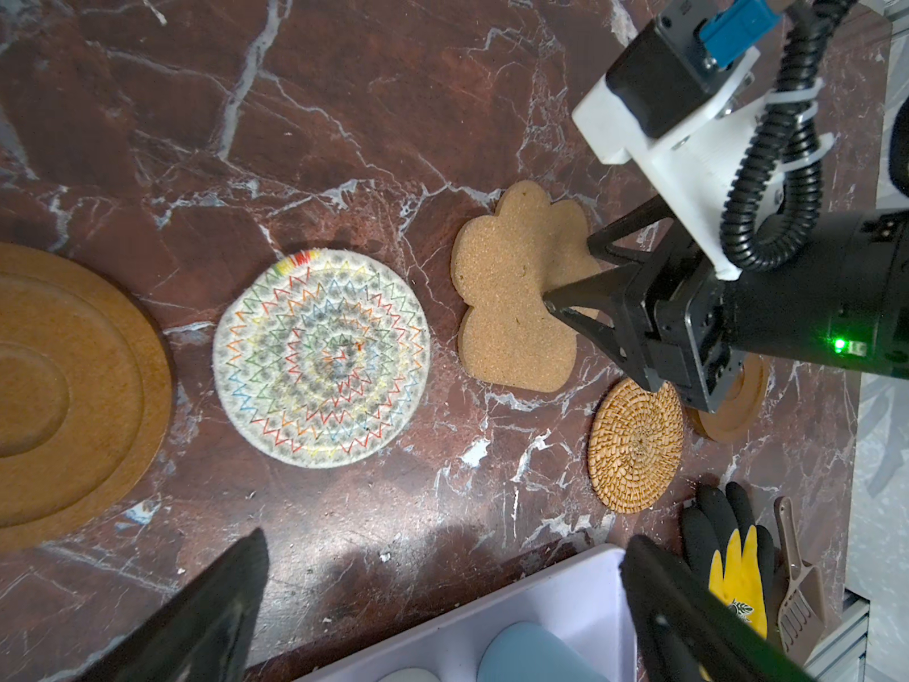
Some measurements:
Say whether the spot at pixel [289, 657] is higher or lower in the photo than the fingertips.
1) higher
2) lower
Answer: 2)
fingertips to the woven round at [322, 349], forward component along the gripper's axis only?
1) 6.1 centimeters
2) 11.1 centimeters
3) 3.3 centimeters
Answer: 2)
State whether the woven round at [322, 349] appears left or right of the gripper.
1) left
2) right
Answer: 1)
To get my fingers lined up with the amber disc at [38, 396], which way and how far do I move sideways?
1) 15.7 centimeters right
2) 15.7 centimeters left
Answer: 2)
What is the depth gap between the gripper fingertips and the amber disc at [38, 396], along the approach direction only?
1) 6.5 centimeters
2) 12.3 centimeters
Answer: 1)
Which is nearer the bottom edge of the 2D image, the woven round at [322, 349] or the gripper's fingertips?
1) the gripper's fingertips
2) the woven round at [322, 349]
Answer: 1)
